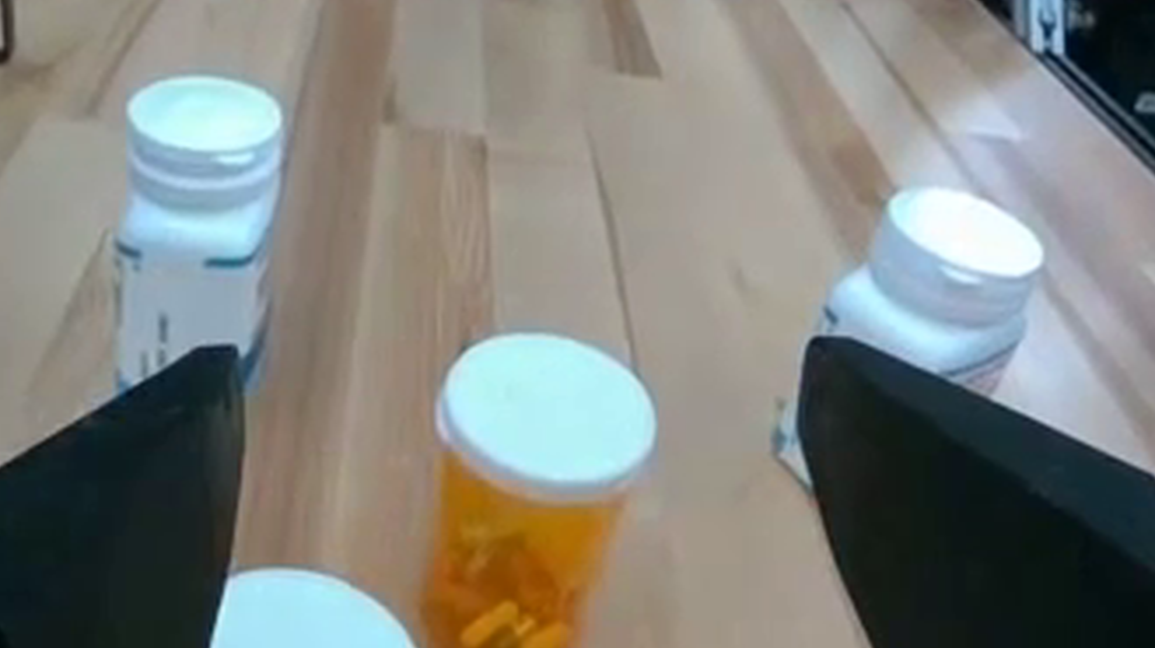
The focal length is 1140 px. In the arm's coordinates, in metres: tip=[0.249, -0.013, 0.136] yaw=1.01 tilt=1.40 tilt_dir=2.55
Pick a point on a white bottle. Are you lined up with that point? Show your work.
White bottle: at (932, 302)
Where the gripper would land, going straight down: below the image
Offset right in the image ≈ 0.128 m
Offset up in the image ≈ 0.142 m
Image right, in the arm's axes = (cos(yaw), sin(yaw)) = (cos(1.01), sin(1.01)) = (0.532, 0.847)
Image up, in the arm's axes = (-sin(yaw), cos(yaw)) = (-0.847, 0.532)
Move = offset right × image right + offset up × image up = 0.128 × (0.532, 0.847) + 0.142 × (-0.847, 0.532) = (-0.052, 0.184) m
Goal = tip + move = (0.249, -0.013) + (-0.052, 0.184) = (0.197, 0.171) m
Length of the move = √((-0.052)² + 0.184²) = 0.191 m
Lined up (within 0.02 m)? 0.191 ≥ 0.02, so no
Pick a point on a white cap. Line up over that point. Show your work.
White cap: at (540, 408)
Where the gripper would land, going straight down: below the image
Offset right in the image ≈ 0.026 m
Offset up in the image ≈ 0.093 m
Image right, in the arm's axes = (cos(yaw), sin(yaw)) = (cos(1.01), sin(1.01)) = (0.532, 0.847)
Image up, in the arm's axes = (-sin(yaw), cos(yaw)) = (-0.847, 0.532)
Move = offset right × image right + offset up × image up = 0.026 × (0.532, 0.847) + 0.093 × (-0.847, 0.532) = (-0.065, 0.071) m
Goal = tip + move = (0.249, -0.013) + (-0.065, 0.071) = (0.184, 0.058) m
Length of the move = √((-0.065)² + 0.071²) = 0.096 m
Lined up to begin with (within 0.02 m)? 0.096 ≥ 0.02, so no
